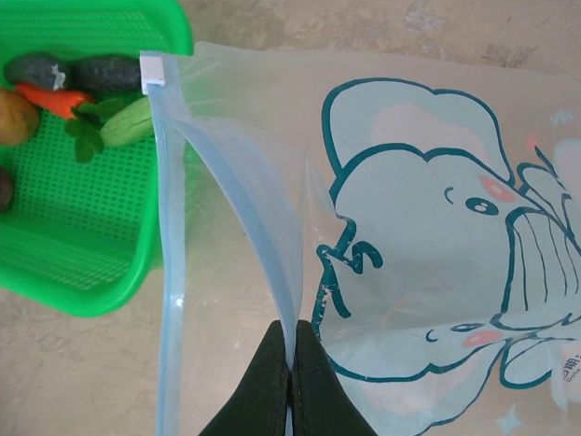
### Please report the distance between the lens and the basket seen at x=84, y=255. I need it in metres. Round it. Answer in JSON.
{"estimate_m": 0.37}

### Distance of pixel x=461, y=88 from the lens (metres)? Round it. Answer in JSON.
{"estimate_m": 0.29}

### How much further from the camera does pixel x=447, y=51 appear to be than pixel x=561, y=240 (metres)? Round it. Answer in JSON.
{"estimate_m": 0.04}

### At what distance from the camera does pixel x=14, y=174 appear (metres)? Round it. Answer in JSON.
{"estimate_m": 0.45}

### please estimate depth for pixel x=72, y=37
I need it in metres. Round it. Answer in JSON.
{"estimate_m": 0.36}

### How far away does pixel x=519, y=105 sit from the point where this was shot (metres)? Round it. Answer in JSON.
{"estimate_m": 0.27}

### Depth to pixel x=569, y=120, please. I need it in metres. Round it. Answer in JSON.
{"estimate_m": 0.26}

### How far apart are the basket seen at x=84, y=255 and pixel x=519, y=105 in real space, point to point (metres)? Round it. Answer in JSON.
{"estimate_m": 0.41}

